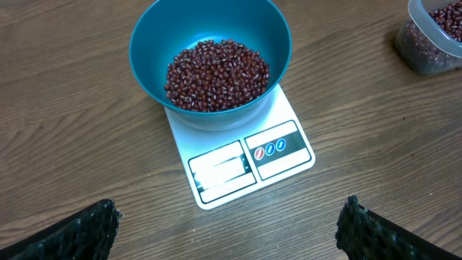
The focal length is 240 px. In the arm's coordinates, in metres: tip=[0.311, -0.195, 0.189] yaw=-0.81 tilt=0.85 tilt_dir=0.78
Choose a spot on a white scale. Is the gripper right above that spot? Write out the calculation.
White scale: at (238, 159)
Where the gripper would land: (232, 222)
Gap right in the picture ≈ 0.007 m
Gap up in the picture ≈ 0.071 m
Picture right, in the arm's axes = (cos(yaw), sin(yaw)) = (cos(-0.81), sin(-0.81)) = (0.689, -0.724)
Picture up, in the arm's axes = (-sin(yaw), cos(yaw)) = (0.724, 0.689)
Move = gap right × picture right + gap up × picture up = 0.007 × (0.689, -0.724) + 0.071 × (0.724, 0.689) = (0.056, 0.044) m
New position = tip + move = (0.311, -0.195) + (0.056, 0.044) = (0.367, -0.151) m
Length of the move = √(0.056² + 0.044²) = 0.071 m
Lined up (within 0.02 m)? 0.071 ≥ 0.02, so no
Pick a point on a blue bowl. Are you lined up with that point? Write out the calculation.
Blue bowl: at (178, 22)
Where the gripper would land: (232, 222)
Gap right in the picture ≈ -0.069 m
Gap up in the picture ≈ 0.229 m
Picture right, in the arm's axes = (cos(yaw), sin(yaw)) = (cos(-0.81), sin(-0.81)) = (0.689, -0.724)
Picture up, in the arm's axes = (-sin(yaw), cos(yaw)) = (0.724, 0.689)
Move = gap right × picture right + gap up × picture up = -0.069 × (0.689, -0.724) + 0.229 × (0.724, 0.689) = (0.118, 0.208) m
New position = tip + move = (0.311, -0.195) + (0.118, 0.208) = (0.429, 0.013) m
Length of the move = √(0.118² + 0.208²) = 0.239 m
Lined up (within 0.02 m)? 0.239 ≥ 0.02, so no
